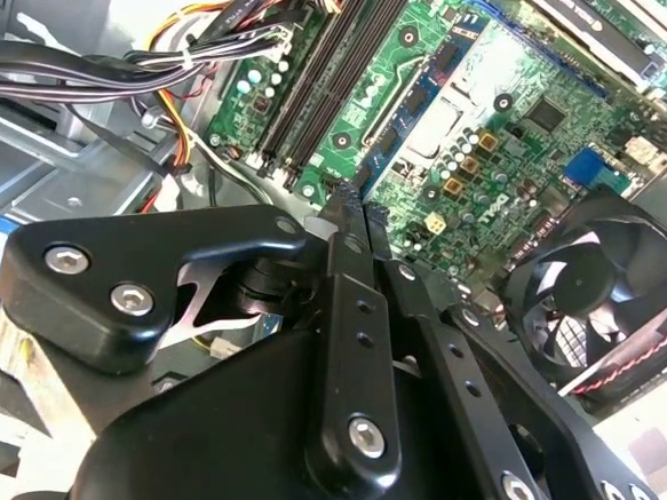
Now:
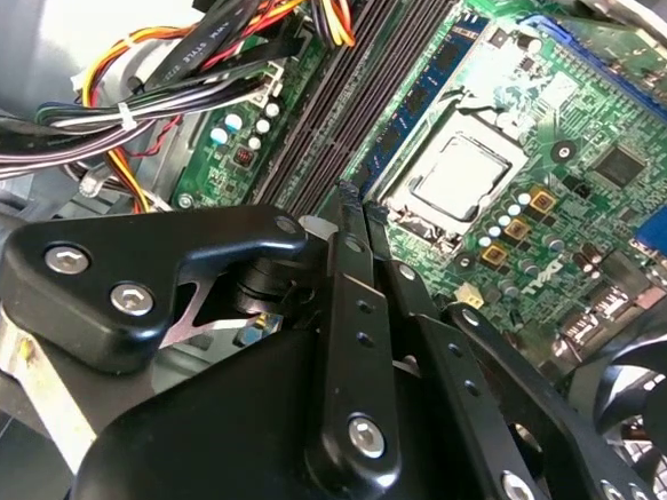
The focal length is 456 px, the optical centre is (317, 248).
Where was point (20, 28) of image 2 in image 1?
[95, 5]
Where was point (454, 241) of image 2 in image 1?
[422, 175]
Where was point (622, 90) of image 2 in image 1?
[543, 55]
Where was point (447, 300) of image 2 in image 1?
[419, 227]
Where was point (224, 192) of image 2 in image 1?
[245, 133]
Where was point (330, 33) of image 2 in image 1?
[324, 3]
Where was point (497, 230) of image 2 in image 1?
[454, 165]
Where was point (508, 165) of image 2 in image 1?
[461, 112]
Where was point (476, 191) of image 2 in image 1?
[437, 133]
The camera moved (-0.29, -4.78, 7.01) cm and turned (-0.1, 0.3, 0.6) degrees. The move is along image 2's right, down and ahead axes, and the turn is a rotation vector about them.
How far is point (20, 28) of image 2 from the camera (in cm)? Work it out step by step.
Same point in image 1: (95, 5)
Lens distortion: small
With the camera's turn undone = (95, 5) rotated by (0.1, -0.3, -0.6) degrees = (89, 6)
Disparity in x = 89 − 20 = 69 px
Pixels from centre = 89 − 317 = -228 px
Depth = (focal length × move right − pixels from centre × move ahead) / disparity = (456 × (-0.29) − (-228) × 7.01) / 69 = (-132.24 − (-1598.28)) / 69 = 1466.04 / 69 = 21.2 cm
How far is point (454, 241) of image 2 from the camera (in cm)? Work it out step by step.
Same point in image 1: (422, 175)
Lens distortion: small
With the camera's turn undone = (422, 175) rotated by (0.1, -0.3, -0.6) degrees = (419, 173)
Disparity in y = 173 − 241 = -68 px
Pixels from centre = 173 − 248 = -75 px
Depth = (focal length × move down − pixels from centre × move ahead) / disparity = (456 × (-4.78) − (-75) × 7.01) / (-68) = (-2179.68 − (-525.75)) / (-68) = -1653.93 / (-68) = 24.3 cm
